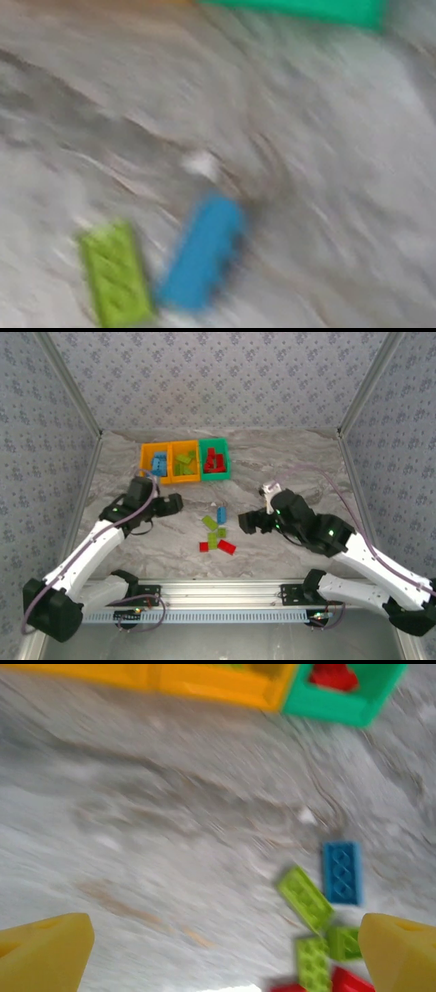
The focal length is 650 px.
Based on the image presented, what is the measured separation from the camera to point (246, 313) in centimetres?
35.3

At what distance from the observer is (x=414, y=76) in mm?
409

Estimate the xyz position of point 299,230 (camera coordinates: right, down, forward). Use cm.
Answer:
(4.6, 3.8, 37.2)

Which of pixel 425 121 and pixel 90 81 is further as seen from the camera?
pixel 90 81

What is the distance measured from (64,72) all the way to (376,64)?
0.209 m

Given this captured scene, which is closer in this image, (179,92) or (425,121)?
(425,121)

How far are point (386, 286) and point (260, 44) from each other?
0.182 m

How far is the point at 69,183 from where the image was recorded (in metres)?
0.416

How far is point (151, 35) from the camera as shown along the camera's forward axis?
0.464m

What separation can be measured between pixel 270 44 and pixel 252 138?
0.071 m

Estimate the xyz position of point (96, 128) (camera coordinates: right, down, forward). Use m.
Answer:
(-0.081, -0.023, 0.433)

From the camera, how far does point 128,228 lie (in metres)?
0.381

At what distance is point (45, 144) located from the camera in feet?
1.425

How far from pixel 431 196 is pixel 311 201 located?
0.212 ft

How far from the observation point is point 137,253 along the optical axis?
1.252 feet

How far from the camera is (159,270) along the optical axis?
37.4 cm

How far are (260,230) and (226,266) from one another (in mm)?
29

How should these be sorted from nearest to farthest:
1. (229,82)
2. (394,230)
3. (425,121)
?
(394,230) → (425,121) → (229,82)

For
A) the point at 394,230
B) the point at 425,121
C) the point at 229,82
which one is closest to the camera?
the point at 394,230

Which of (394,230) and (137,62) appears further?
(137,62)

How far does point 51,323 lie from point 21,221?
2.92 inches

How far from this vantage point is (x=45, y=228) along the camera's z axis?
0.402m

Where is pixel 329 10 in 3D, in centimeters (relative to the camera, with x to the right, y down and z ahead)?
(6.5, -8.9, 40.4)
